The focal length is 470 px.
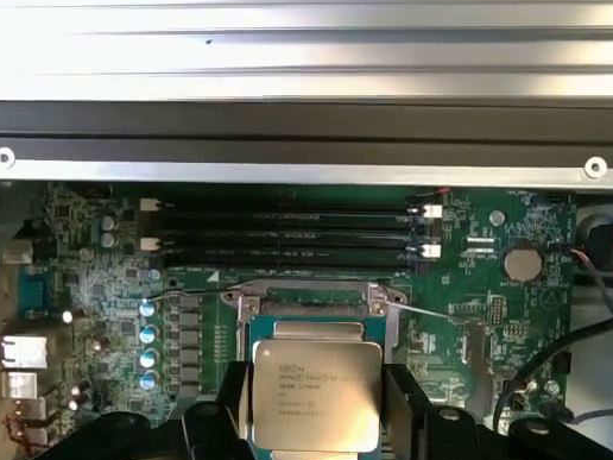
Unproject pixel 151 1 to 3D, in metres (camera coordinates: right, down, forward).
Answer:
(-0.093, -0.137, 0.278)

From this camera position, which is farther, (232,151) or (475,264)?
(475,264)

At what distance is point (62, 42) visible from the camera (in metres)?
0.28

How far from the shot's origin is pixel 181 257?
0.26 m

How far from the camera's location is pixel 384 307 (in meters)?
0.26

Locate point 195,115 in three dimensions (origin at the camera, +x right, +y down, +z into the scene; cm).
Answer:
(-2.6, -2.6, 10.8)

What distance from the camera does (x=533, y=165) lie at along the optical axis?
0.11 metres

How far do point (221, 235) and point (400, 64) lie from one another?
0.478ft

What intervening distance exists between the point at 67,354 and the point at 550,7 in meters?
0.35

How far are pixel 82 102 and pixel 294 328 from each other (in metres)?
0.09

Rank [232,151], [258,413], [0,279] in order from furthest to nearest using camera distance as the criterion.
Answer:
[0,279]
[258,413]
[232,151]

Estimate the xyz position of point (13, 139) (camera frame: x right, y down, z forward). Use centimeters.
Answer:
(-7.0, -2.2, 10.8)

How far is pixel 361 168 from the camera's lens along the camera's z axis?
0.11 m

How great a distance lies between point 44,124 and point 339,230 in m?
0.17

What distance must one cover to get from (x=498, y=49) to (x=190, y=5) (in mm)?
184

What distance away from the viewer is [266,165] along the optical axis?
109 mm

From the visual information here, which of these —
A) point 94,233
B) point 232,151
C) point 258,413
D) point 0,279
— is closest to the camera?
point 232,151

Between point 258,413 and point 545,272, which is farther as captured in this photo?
point 545,272

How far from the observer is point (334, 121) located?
0.356 ft

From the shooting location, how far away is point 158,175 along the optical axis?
109 mm

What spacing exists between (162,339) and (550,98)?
267 millimetres

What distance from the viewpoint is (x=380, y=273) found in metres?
0.27

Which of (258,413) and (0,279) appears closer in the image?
(258,413)
